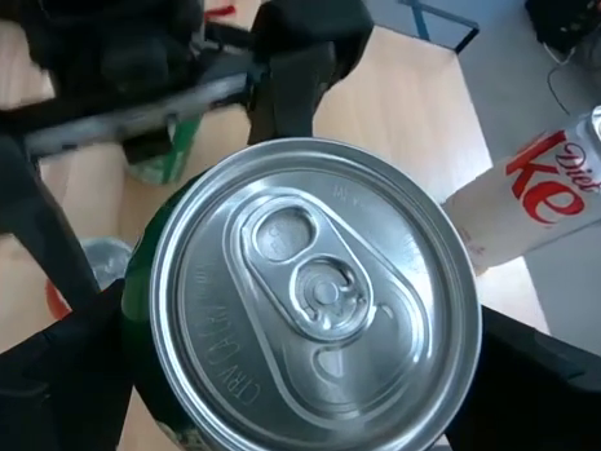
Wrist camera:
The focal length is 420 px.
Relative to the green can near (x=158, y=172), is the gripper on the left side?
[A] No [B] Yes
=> A
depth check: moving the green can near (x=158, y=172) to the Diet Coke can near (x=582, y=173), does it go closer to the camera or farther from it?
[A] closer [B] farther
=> A
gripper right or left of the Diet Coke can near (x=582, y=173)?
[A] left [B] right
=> A
